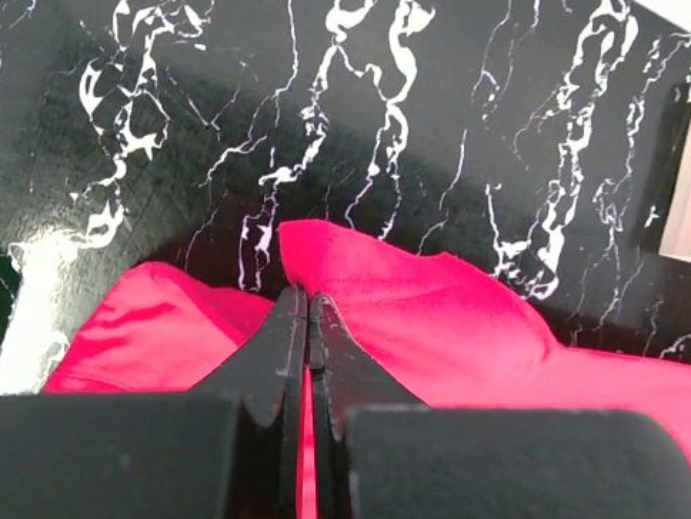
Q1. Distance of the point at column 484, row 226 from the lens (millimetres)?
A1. 372

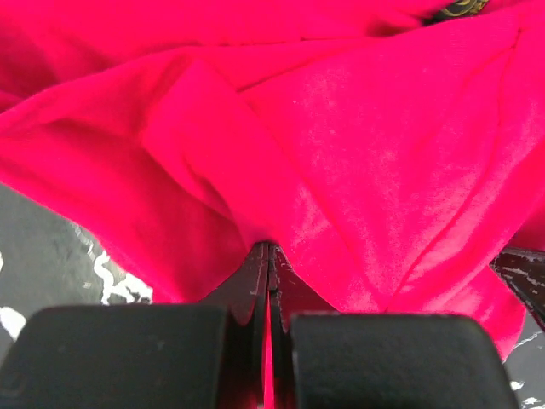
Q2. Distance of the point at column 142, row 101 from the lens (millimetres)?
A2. 119

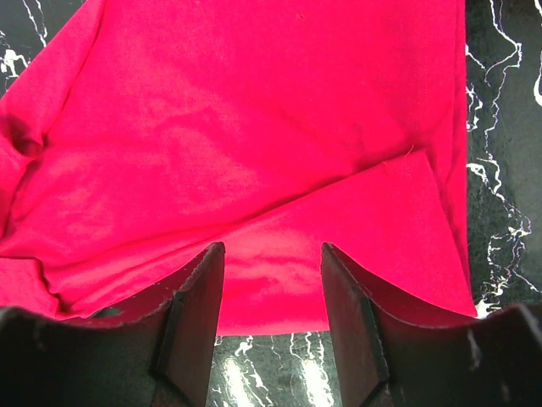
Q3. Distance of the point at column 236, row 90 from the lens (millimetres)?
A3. 241

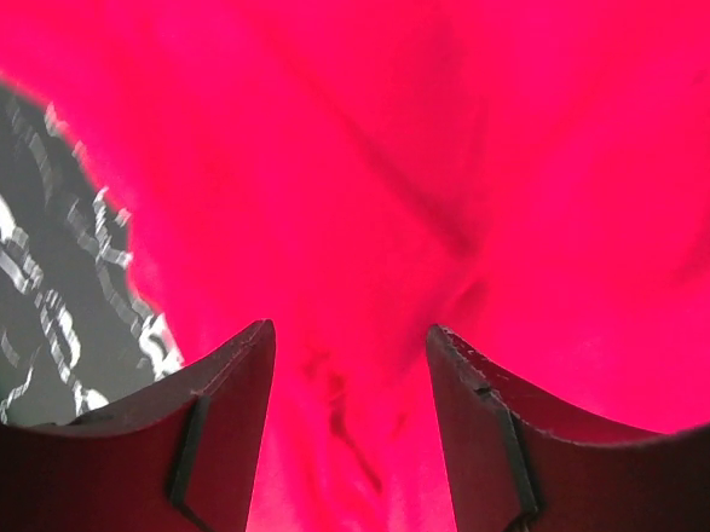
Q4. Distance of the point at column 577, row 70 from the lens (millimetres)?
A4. 138

